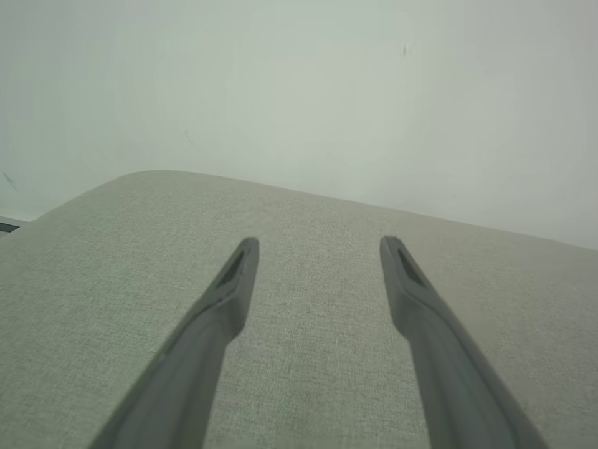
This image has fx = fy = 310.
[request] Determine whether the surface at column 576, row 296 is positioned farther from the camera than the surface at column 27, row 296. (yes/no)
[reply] Yes.
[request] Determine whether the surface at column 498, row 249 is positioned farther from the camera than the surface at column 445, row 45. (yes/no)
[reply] No.
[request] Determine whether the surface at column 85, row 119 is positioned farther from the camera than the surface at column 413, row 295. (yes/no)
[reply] Yes.
